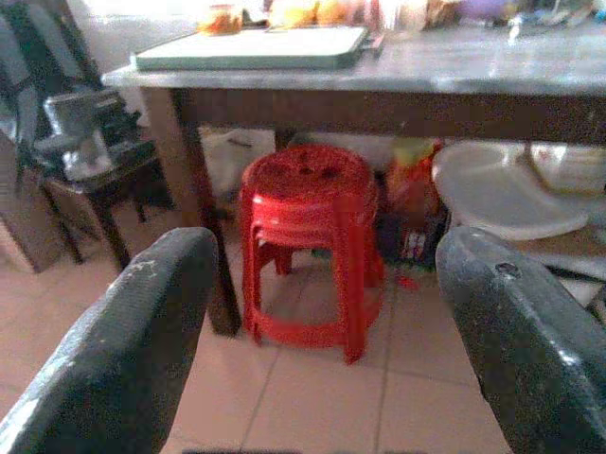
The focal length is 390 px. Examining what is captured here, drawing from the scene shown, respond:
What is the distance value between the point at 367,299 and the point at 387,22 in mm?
658

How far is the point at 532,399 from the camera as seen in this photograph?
0.063 metres

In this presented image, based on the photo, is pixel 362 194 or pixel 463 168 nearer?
pixel 362 194

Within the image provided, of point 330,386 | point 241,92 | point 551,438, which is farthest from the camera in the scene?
point 330,386

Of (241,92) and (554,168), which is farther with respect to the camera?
(554,168)

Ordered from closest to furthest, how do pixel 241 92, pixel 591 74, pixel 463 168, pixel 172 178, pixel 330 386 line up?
pixel 591 74 → pixel 241 92 → pixel 172 178 → pixel 330 386 → pixel 463 168

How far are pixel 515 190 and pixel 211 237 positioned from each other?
1.094 meters

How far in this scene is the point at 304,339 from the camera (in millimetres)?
902

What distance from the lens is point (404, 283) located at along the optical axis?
115.9 cm

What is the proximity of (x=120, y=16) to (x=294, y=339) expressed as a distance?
1186 millimetres

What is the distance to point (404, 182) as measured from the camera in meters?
1.115

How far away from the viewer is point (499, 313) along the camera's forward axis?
0.234 feet

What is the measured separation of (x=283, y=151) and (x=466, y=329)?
2.799 ft

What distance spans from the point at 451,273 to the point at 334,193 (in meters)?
0.675

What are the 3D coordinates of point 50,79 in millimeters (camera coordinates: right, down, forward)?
(-688, -394, 1021)

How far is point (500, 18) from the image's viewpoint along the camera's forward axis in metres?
0.822

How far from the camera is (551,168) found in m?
1.016

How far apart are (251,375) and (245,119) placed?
2.068 ft

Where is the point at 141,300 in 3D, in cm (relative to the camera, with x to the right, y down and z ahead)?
(-2.8, 1.2, 6.5)

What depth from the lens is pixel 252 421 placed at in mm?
863

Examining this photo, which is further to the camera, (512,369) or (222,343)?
(222,343)

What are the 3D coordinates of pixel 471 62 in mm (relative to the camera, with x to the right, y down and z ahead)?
(230, -234, 547)

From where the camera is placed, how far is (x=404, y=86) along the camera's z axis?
50.4 centimetres
